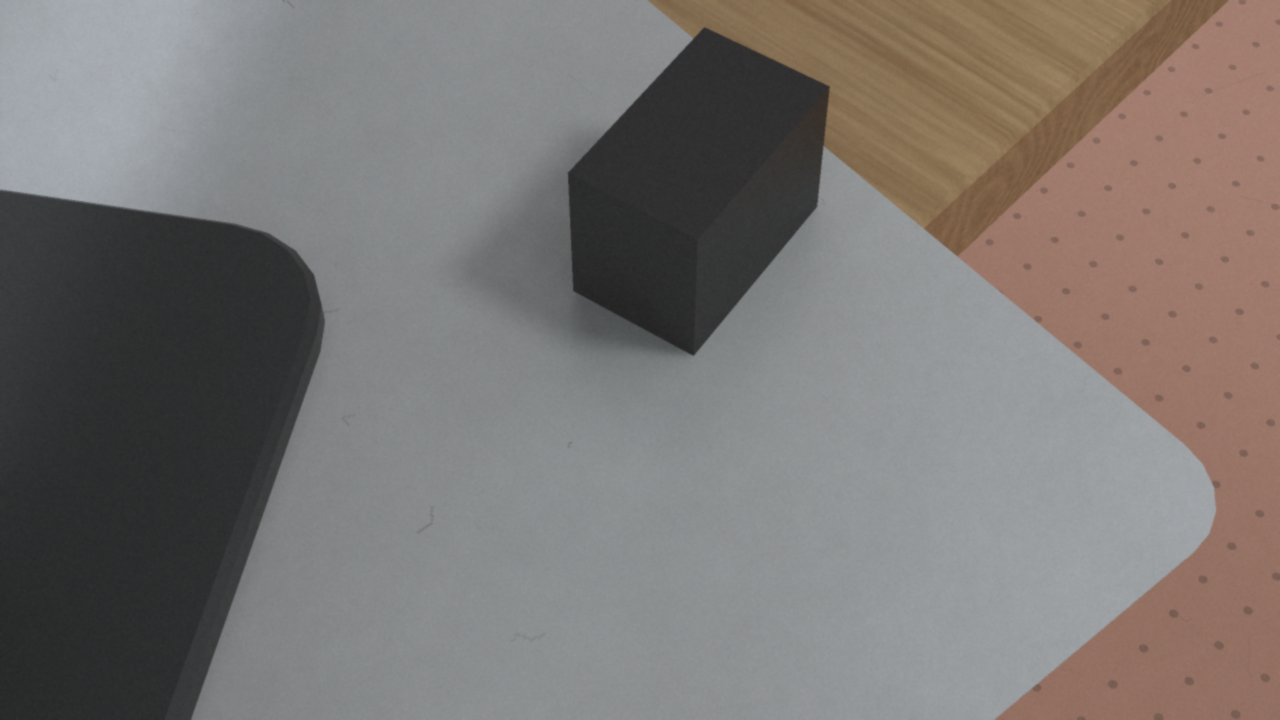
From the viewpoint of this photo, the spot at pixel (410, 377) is 0.42 metres away.
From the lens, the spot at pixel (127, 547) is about 0.38 metres away.
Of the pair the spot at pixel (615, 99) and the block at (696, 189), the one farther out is the spot at pixel (615, 99).
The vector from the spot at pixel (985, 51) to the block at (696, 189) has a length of 0.11 metres.
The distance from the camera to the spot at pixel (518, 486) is 0.40 metres.
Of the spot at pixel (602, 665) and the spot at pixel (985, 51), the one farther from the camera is the spot at pixel (985, 51).
